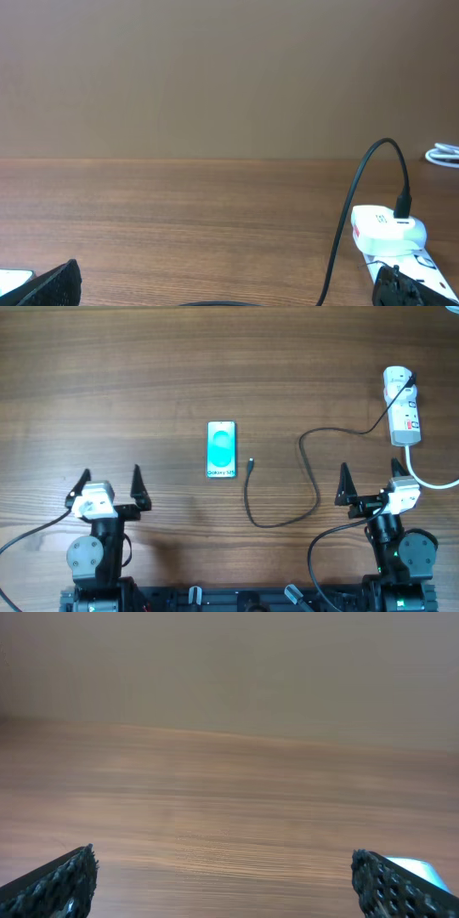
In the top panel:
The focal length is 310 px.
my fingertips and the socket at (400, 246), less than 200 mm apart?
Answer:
No
